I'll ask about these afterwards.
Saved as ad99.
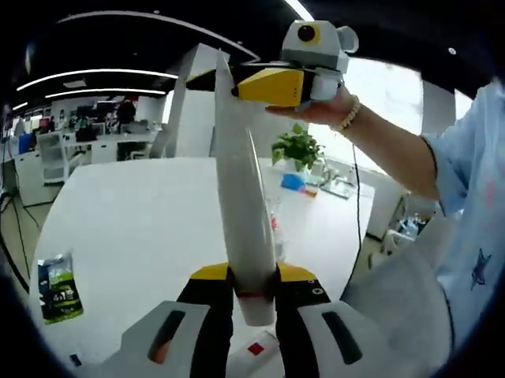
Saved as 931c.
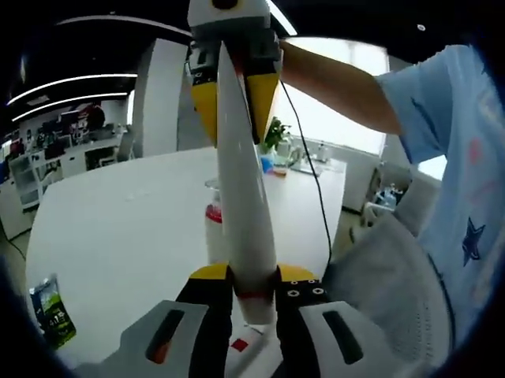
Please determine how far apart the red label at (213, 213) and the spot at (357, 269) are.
About 271 mm apart.

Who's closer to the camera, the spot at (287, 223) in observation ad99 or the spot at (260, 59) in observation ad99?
I'd say the spot at (287, 223) in observation ad99.

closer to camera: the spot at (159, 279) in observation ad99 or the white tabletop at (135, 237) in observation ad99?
The spot at (159, 279) in observation ad99 is in front.

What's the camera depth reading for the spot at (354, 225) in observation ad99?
Its depth is about 574 mm.

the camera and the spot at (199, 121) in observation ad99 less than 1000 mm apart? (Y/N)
N

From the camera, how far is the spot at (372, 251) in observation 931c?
Estimated at 234 mm.

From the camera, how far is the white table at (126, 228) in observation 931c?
Around 312 mm.

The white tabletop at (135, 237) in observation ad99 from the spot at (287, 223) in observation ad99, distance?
~429 mm

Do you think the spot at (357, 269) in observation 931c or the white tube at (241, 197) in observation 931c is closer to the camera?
Looks like the white tube at (241, 197) in observation 931c.

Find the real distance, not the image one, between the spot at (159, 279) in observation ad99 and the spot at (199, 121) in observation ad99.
It comes to 3023 mm.

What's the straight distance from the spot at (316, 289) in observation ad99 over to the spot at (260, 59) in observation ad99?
Roughly 3935 mm.

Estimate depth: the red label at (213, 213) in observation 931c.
I'd estimate 213 mm.

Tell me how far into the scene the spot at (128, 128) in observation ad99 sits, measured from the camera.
I'd estimate 2521 mm.

